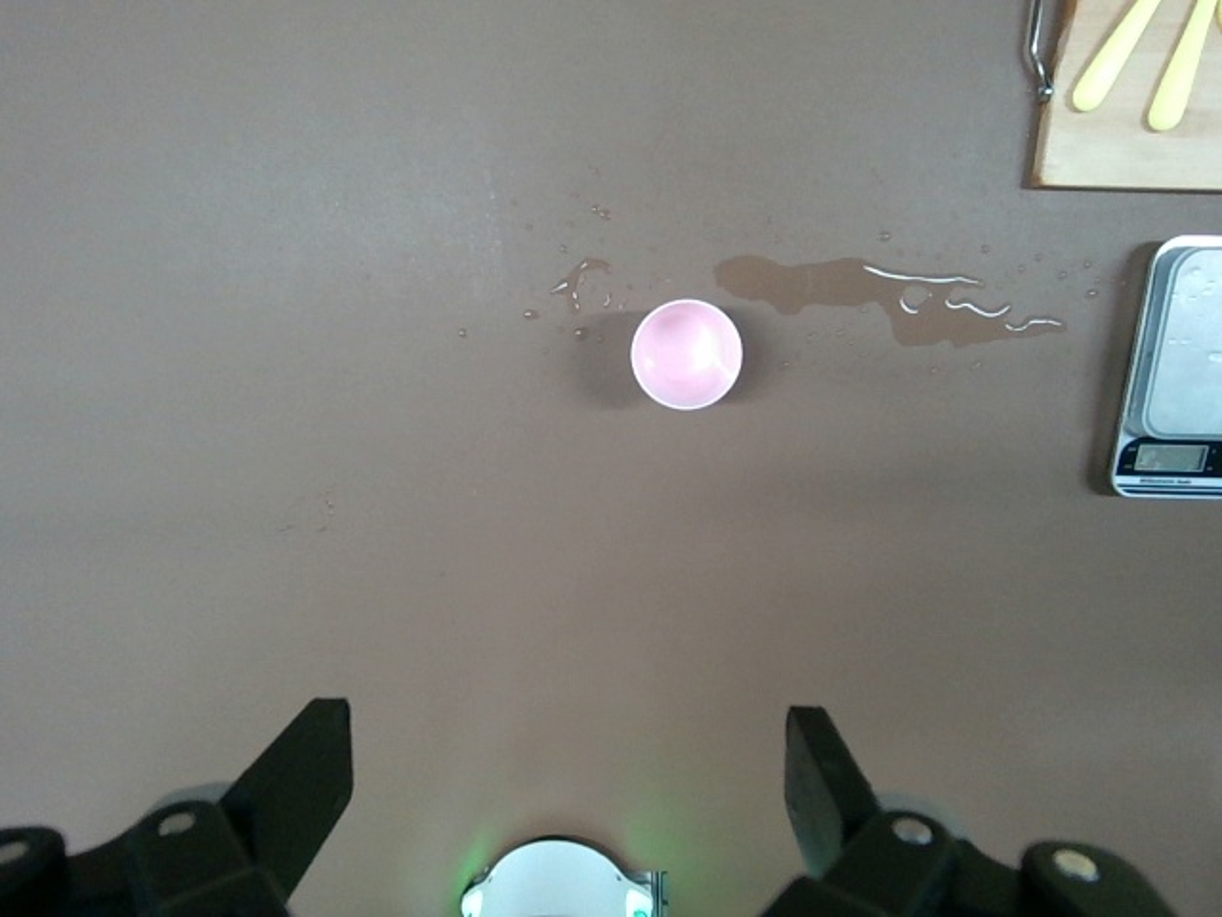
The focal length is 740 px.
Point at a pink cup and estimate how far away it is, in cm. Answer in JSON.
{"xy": [684, 344], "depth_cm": 55.2}
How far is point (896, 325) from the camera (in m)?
0.590
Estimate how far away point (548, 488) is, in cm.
63.3
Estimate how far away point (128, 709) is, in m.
0.699
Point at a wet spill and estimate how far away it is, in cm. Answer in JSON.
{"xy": [930, 310], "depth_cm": 58.7}
